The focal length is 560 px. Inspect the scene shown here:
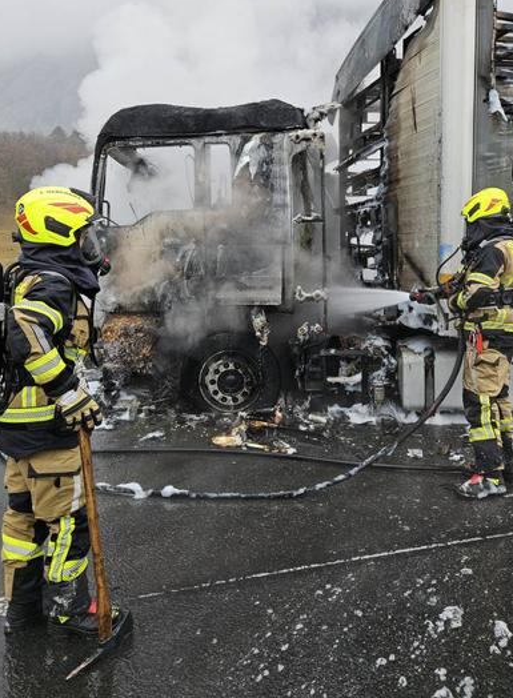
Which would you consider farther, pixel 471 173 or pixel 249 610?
pixel 471 173

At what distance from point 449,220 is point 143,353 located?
292 centimetres

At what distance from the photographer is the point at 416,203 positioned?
5.08 m

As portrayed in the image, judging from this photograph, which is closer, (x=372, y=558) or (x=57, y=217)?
(x=57, y=217)

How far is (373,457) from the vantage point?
4106 millimetres

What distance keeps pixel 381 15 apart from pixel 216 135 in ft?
7.95

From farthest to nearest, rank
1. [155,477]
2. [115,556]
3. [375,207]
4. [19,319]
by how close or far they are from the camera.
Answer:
[375,207] > [155,477] > [115,556] > [19,319]

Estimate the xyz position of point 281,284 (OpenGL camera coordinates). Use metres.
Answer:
(0.23, 0.58, -4.99)

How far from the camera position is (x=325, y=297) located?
199 inches

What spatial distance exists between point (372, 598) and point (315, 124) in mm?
3916

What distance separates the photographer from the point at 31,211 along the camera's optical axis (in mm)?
2294

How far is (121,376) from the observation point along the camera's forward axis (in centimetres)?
526

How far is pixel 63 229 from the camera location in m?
2.31

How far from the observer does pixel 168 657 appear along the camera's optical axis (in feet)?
7.61

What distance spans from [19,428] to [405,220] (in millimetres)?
4209

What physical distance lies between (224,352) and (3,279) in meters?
3.05

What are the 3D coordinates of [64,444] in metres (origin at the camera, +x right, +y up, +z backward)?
(-0.81, -0.40, -2.37)

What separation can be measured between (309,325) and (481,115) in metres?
2.25

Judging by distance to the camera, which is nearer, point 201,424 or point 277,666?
point 277,666

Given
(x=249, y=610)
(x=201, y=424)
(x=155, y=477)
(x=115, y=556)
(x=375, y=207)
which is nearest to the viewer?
(x=249, y=610)

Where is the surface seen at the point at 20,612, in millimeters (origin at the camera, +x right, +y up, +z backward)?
(-1024, -1141, -2464)

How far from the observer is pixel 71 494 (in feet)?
7.87

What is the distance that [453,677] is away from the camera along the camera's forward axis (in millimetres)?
2171
